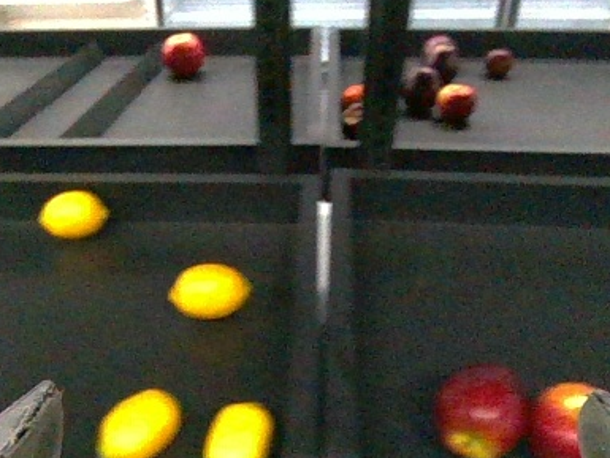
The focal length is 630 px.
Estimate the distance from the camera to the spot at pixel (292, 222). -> About 36.6 inches.
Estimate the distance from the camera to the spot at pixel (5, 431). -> About 3.2 inches.
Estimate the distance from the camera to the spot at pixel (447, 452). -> About 22.9 inches.
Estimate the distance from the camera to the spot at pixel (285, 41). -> About 33.0 inches.
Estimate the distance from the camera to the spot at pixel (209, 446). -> About 21.1 inches.
